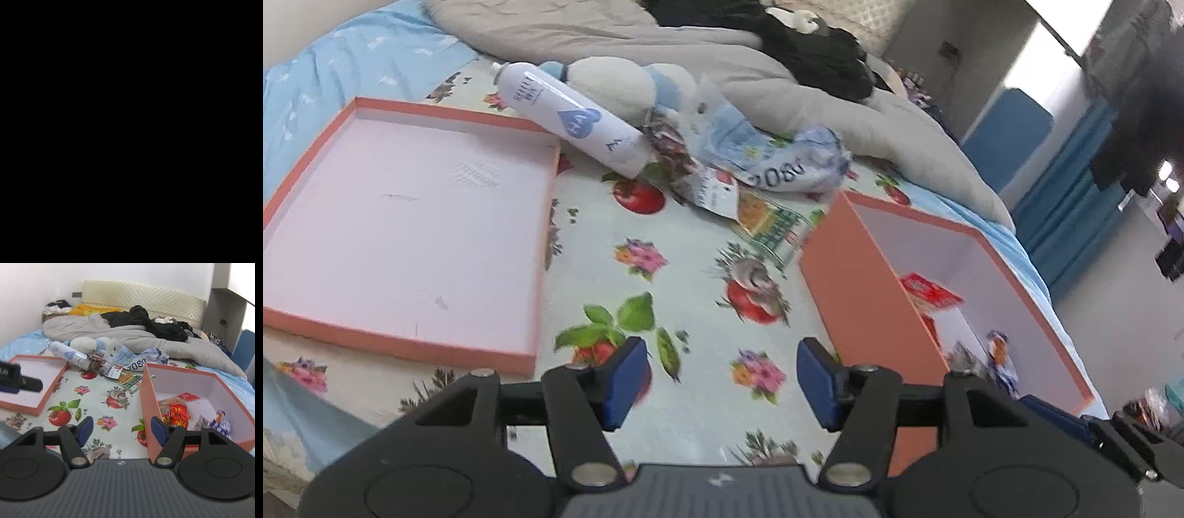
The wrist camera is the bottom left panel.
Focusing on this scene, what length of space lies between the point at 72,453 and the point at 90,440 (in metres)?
0.306

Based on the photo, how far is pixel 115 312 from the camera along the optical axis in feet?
4.247

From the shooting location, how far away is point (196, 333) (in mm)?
1532

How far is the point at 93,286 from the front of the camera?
1.684 m

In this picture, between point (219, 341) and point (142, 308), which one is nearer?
point (142, 308)

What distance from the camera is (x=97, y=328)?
100.8cm

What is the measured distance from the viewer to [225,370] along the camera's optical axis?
2.663 feet

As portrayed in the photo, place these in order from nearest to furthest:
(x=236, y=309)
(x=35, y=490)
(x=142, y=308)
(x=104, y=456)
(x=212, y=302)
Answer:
1. (x=35, y=490)
2. (x=104, y=456)
3. (x=142, y=308)
4. (x=236, y=309)
5. (x=212, y=302)

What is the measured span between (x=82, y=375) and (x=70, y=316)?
1.116m

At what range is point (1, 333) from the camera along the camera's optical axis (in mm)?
999

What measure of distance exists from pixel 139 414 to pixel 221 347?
196.1 centimetres

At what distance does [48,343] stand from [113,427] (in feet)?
2.517

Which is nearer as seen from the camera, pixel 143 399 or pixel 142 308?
pixel 143 399

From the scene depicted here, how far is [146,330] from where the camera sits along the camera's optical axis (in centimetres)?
102.6

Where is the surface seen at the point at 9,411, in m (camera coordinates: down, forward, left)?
(0.072, 0.349, 0.376)

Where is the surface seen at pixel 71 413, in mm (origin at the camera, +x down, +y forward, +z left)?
(69, 411, 166)

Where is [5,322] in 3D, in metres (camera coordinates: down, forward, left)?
(-0.704, 0.991, 1.281)

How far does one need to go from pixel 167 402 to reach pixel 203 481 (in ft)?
1.335

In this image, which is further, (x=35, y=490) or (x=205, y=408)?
(x=205, y=408)

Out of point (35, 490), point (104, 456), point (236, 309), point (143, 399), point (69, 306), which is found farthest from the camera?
point (69, 306)

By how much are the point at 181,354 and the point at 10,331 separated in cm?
170.1

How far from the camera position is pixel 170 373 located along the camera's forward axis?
518 millimetres

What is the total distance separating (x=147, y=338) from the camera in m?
0.837
